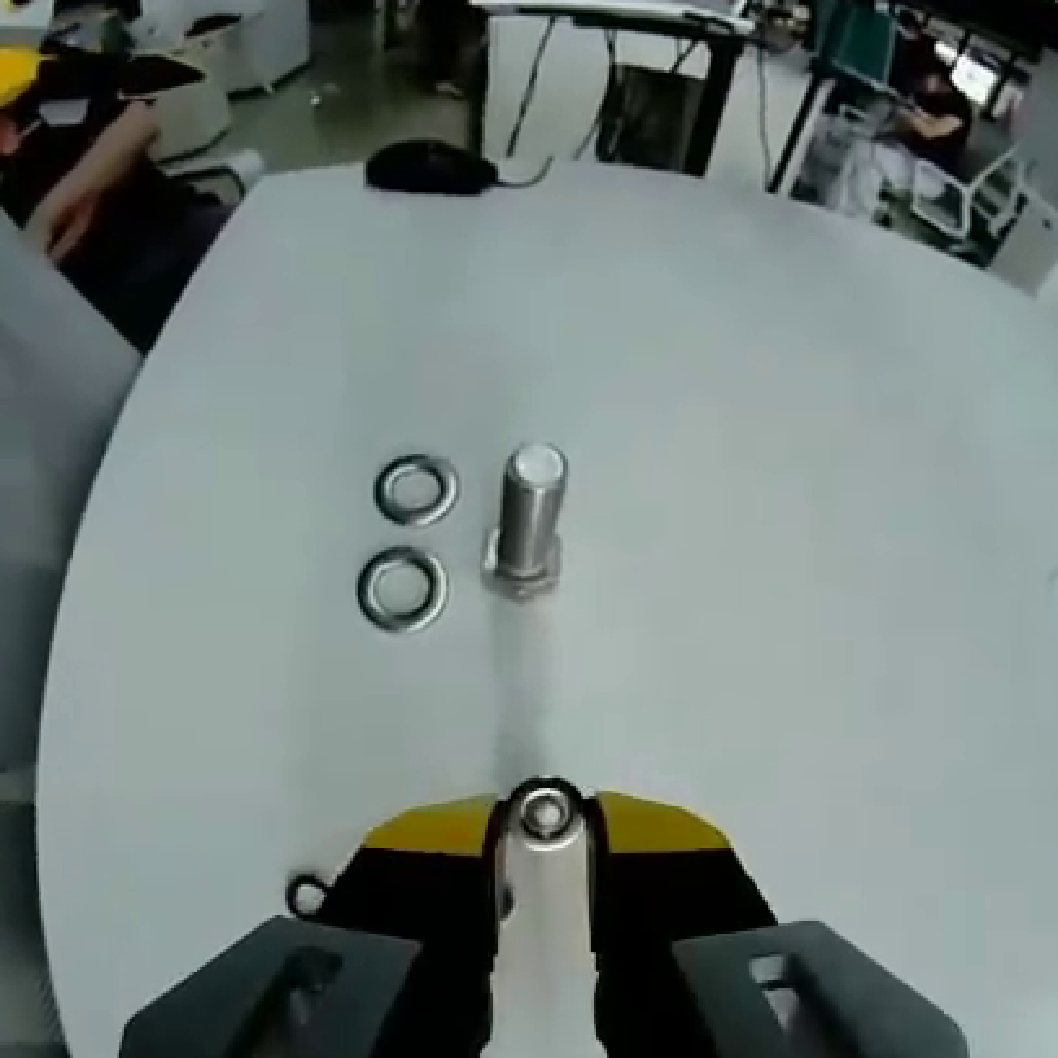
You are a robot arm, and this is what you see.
width (the small steel washer at (421,465)) ... 3.6 cm
viewer distance to the small steel washer at (421,465) ... 23.8 cm
